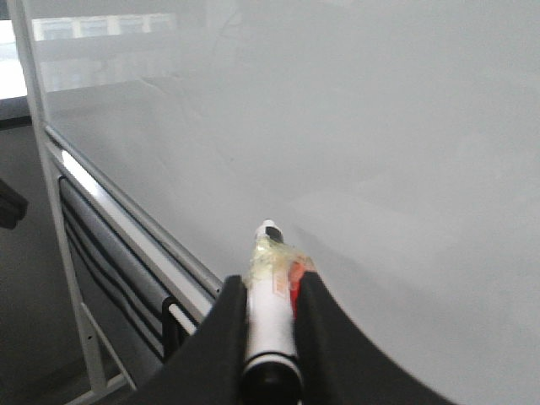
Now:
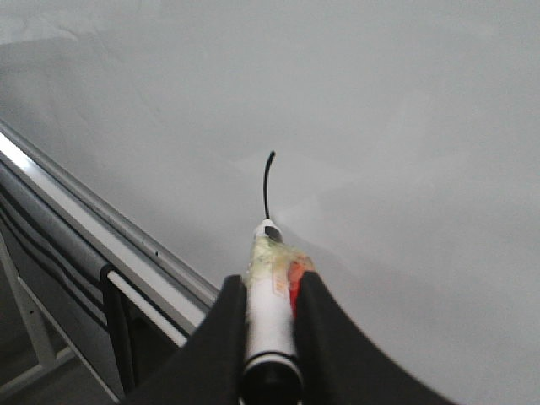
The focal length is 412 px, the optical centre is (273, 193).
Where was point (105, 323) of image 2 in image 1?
[161, 354]
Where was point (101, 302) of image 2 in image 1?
[160, 333]
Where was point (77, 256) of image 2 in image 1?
[141, 287]
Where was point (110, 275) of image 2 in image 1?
[171, 308]
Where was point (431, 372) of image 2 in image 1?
out of view
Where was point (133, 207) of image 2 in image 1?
[199, 244]
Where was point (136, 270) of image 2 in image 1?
[197, 305]
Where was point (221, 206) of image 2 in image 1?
hidden
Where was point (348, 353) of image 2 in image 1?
on the gripper
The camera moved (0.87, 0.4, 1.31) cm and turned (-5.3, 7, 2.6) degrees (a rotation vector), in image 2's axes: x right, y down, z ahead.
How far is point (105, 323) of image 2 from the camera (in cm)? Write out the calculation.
Same point in image 1: (161, 354)
Lens distortion: small
Without the rotation = (161, 354) rotated by (5.3, -7, -2.6) degrees = (116, 323)
Parallax in x = 116 − 105 = 11 px
Pixels from centre = 116 − 273 = -157 px
Depth = (focal length × move right − pixels from centre × move ahead) / parallax = (412 × 0.87 − (-157) × 1.31) / 11 = (358.44 − (-205.67)) / 11 = 564.11 / 11 = 51.3 cm
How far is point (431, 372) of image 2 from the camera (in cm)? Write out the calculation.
Same point in image 1: out of view, so can't triangulate
Estimated depth ≈ 21.1 cm
